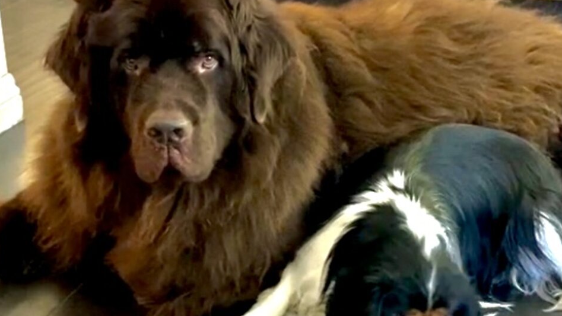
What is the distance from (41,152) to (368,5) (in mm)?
977

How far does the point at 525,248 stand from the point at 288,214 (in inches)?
22.9

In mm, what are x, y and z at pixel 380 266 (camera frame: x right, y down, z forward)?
(204, 224, 2144)

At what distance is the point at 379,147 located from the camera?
263cm

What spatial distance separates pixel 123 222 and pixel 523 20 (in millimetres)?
1296

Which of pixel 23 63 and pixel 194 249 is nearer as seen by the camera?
pixel 194 249

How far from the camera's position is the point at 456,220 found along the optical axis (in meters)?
2.39

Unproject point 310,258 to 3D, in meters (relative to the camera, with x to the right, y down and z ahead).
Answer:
(0.07, 0.24, 2.45)

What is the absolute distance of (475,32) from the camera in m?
2.86

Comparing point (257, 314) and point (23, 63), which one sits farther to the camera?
point (23, 63)

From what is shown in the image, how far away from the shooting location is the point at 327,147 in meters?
2.53

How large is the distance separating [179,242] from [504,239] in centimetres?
78

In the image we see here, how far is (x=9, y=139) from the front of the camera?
3325mm

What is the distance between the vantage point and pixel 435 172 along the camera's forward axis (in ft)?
8.08

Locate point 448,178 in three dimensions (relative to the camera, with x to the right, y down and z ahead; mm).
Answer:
(398, 48, 2463)

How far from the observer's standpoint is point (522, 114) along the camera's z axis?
280cm

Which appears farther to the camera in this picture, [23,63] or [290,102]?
[23,63]

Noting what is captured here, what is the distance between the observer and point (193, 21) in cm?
219

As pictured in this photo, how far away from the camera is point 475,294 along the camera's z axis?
2.21m

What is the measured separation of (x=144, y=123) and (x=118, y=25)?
0.71ft

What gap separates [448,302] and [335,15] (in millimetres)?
954
